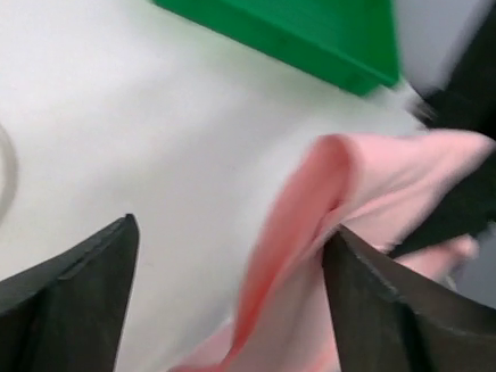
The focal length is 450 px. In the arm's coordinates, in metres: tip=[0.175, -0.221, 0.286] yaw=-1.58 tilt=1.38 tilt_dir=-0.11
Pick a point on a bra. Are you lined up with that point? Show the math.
Bra: pixel (282, 286)
Where the gripper would land if lowered straight down: (74, 328)
Gap right in the picture ≈ 0.011 m
Gap up in the picture ≈ -0.021 m (as if seen from straight overhead; perspective puts the point's pixel above the landing spot)
Picture right, in the arm's axes = (cos(yaw), sin(yaw)) = (cos(-1.58), sin(-1.58)) = (-0.009, -1.000)
Picture up, in the arm's axes = (-sin(yaw), cos(yaw)) = (1.000, -0.009)
Move = gap right × picture right + gap up × picture up = 0.011 × (-0.009, -1.000) + (-0.021) × (1.000, -0.009) = (-0.021, -0.011) m
Target = tip + move = (0.175, -0.221) + (-0.021, -0.011) = (0.154, -0.232) m
Distance to move = √((-0.021)² + (-0.011)²) = 0.024 m
Lined up (within 0.02 m)? 0.024 ≥ 0.02, so no
